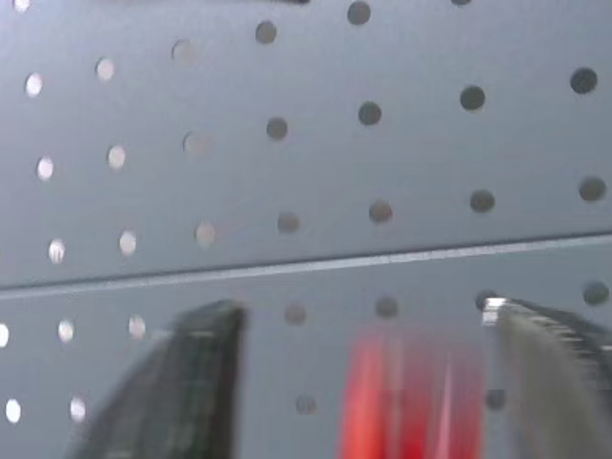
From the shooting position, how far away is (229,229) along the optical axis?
0.199m

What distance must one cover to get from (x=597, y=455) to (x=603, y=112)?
4.97 inches

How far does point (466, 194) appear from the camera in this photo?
7.05 inches

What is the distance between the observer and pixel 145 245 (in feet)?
0.679

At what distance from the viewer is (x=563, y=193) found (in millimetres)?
172

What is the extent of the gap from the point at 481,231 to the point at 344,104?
0.182 ft

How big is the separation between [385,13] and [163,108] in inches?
3.02

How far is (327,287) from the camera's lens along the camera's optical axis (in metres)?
0.190

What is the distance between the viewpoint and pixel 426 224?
0.182m

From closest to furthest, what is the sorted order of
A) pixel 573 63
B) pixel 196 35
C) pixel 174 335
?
pixel 174 335
pixel 573 63
pixel 196 35

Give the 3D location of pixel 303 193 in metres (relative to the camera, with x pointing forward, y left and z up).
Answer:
(0.193, 0.001, 0.011)

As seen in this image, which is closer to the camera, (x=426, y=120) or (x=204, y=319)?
(x=204, y=319)

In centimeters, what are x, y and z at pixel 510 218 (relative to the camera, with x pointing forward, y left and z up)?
(17.6, -5.8, 0.3)

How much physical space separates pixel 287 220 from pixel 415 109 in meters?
0.051

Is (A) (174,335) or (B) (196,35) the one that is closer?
(A) (174,335)

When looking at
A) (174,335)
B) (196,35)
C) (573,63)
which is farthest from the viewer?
(196,35)

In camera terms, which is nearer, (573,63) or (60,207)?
(573,63)

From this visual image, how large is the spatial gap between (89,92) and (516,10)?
0.454 feet

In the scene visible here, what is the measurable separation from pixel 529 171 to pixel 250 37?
0.094 meters

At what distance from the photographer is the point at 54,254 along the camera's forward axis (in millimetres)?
217

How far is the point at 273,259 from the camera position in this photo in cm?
19.5

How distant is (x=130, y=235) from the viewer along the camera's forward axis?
0.209 m

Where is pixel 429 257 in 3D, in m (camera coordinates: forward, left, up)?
(0.182, -0.036, -0.008)
